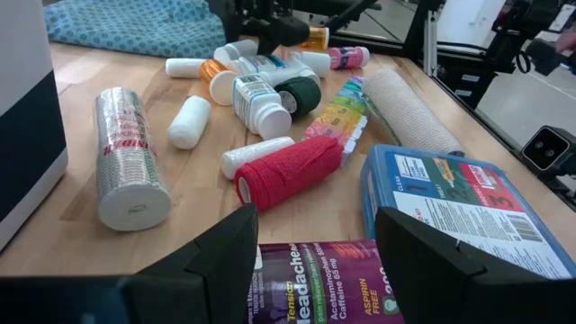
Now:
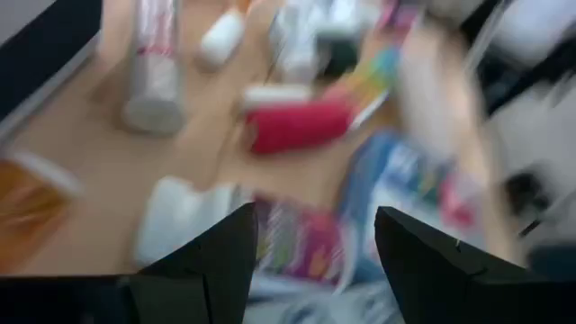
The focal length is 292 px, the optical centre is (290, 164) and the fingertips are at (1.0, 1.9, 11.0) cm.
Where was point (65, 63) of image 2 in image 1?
[30, 189]
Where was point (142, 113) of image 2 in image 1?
[121, 209]
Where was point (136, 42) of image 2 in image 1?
[101, 146]
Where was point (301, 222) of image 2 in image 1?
[324, 260]
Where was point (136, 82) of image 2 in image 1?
[107, 178]
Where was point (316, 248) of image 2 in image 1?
[356, 285]
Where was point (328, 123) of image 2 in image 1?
[319, 156]
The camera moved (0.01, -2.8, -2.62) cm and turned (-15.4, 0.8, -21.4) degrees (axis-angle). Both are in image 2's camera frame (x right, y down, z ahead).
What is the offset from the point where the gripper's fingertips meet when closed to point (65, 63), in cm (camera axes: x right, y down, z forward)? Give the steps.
Match in image 1: (30, 189)
Lens distortion: small
With the camera's turn undone = (30, 189) rotated by (15.4, -0.8, 21.4) degrees = (31, 6)
Disparity in y = 6 − 63 = -57 px
Pixels from centre = 6 − 164 = -158 px
Depth = (focal length × move down − pixels from centre × move ahead) / disparity = (292 × (-2.8) − (-158) × (-2.62)) / (-57) = (-817.6 − 413.96) / (-57) = -1231.56 / (-57) = 21.6 cm
Right of the camera ≈ -16.9 cm
Down from the camera ≈ -7.6 cm
Offset = (right, down, depth) − fingertips = (-16.9, -7.6, 21.6) − (1.0, 1.9, 11.0) = (-17.9, -9.5, 10.6) cm
Would closing now pinch that exact spot? no
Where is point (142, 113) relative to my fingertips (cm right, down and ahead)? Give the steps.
Match in image 1: (121, 209)
Lens distortion: small
With the camera's turn undone = (121, 209) rotated by (15.4, -0.8, 21.4) degrees = (121, 64)
Disparity in y = 64 − 113 = -49 px
Pixels from centre = 64 − 164 = -100 px
Depth = (focal length × move down − pixels from centre × move ahead) / disparity = (292 × (-2.8) − (-100) × (-2.62)) / (-49) = (-817.6 − 262) / (-49) = -1079.6 / (-49) = 22.0 cm
Right of the camera ≈ -11.3 cm
Down from the camera ≈ -3.9 cm
Offset = (right, down, depth) − fingertips = (-11.3, -3.9, 22.0) − (1.0, 1.9, 11.0) = (-12.3, -5.8, 11.0) cm
Would closing now pinch that exact spot? no
